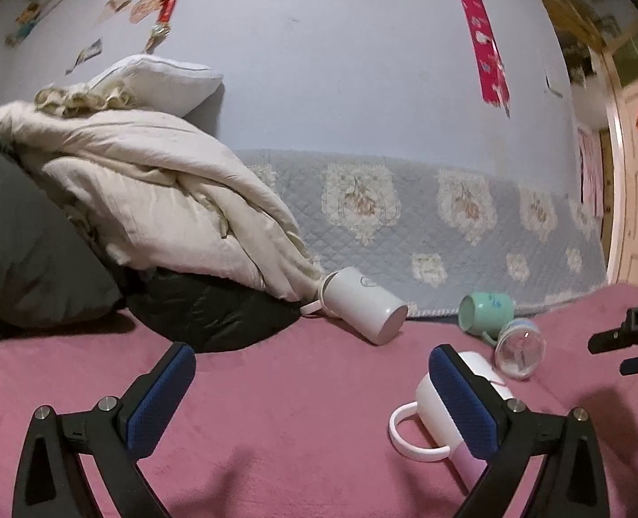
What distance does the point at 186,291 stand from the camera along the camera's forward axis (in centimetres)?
30.5

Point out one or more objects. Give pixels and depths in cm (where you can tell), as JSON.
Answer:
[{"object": "pink bed cover", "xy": [294, 414], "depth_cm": 21.4}, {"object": "white-and-pink mug", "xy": [435, 409], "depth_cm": 18.0}, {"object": "white mug", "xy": [364, 304], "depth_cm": 38.4}, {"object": "green cup", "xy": [485, 311], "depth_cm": 42.5}, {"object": "quilted grey cover", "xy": [424, 208], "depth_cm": 64.1}, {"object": "clear plastic cup", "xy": [518, 353]}]

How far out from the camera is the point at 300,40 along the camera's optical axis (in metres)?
0.654

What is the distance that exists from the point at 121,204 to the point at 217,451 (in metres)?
0.286

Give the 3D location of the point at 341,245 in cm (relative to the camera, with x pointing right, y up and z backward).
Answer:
(5.1, 3.1, -63.3)

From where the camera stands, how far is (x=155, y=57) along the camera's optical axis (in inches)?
14.51

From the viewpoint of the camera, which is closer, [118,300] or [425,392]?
[425,392]

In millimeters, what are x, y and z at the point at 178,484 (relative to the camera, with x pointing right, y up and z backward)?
(-90, -146, -115)

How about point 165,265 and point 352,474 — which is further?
point 165,265

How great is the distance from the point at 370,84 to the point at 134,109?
2.062 ft

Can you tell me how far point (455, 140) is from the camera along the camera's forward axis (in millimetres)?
709

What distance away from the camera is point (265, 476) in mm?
140

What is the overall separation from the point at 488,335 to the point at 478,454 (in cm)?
45.4

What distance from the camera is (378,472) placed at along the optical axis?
15.0 centimetres

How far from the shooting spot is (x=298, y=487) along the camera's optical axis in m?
0.134

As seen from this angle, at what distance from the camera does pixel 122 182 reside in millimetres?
275

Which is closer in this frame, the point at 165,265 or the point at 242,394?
the point at 242,394

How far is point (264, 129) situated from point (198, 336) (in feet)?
1.988
